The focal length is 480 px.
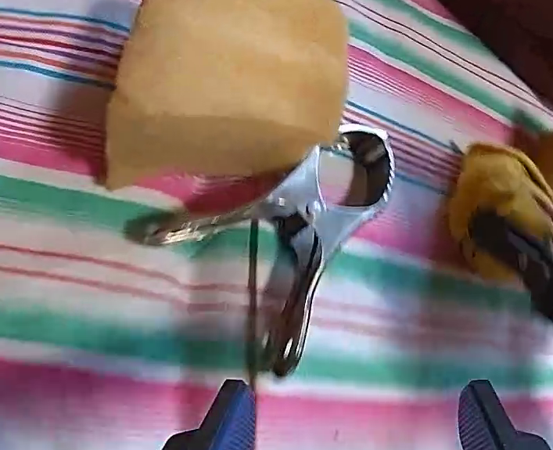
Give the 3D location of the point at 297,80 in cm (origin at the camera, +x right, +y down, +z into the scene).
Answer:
(0.6, -4.6, 14.8)

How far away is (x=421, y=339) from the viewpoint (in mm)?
206

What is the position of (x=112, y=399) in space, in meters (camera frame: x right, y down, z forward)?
(-0.056, 0.056, 0.147)

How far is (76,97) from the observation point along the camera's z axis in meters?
0.174

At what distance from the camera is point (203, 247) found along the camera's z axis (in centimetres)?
18.5

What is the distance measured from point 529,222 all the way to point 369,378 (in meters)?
0.105

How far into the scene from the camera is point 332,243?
0.182 meters

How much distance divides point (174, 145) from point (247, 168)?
0.034m

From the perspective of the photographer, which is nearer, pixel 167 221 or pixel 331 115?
pixel 331 115

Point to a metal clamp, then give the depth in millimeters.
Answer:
[320, 217], 182 millimeters

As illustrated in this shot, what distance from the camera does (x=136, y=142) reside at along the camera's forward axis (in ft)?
0.469

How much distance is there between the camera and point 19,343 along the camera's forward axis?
0.458 feet

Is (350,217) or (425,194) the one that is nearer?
(350,217)

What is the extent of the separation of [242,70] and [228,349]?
97 millimetres

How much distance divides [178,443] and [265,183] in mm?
121

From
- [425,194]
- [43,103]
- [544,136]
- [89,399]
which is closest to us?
[89,399]

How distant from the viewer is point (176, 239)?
0.175 metres

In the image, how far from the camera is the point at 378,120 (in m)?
0.236
